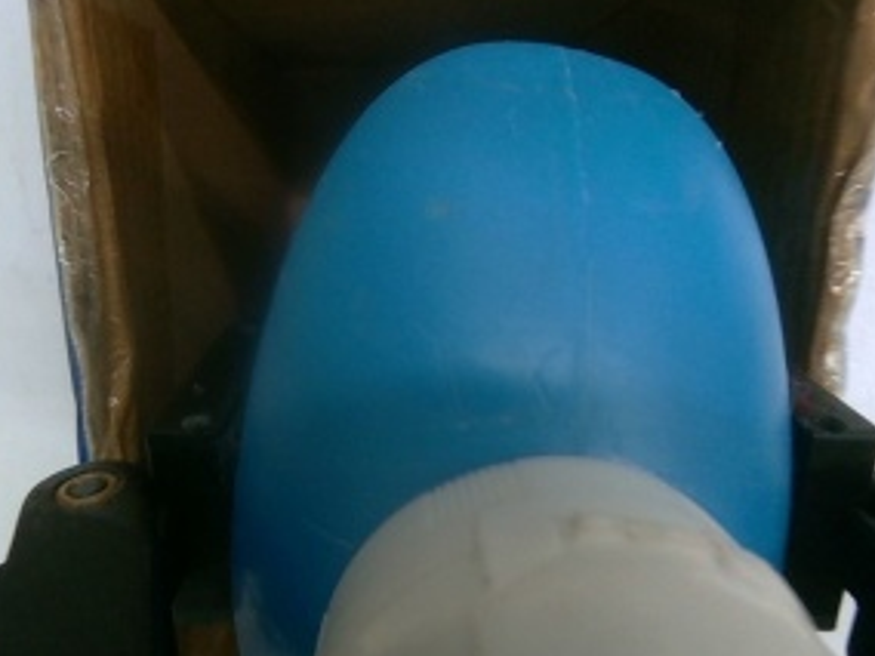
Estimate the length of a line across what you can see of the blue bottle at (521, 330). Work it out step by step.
Real size ≈ 6.0 cm
Opposite edges: (252, 397), (767, 270)
Apparent size = √((767 - 252)² + (397 - 270)²) = 530 px
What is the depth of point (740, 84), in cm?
9.2
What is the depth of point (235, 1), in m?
0.119
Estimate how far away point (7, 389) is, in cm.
26.0
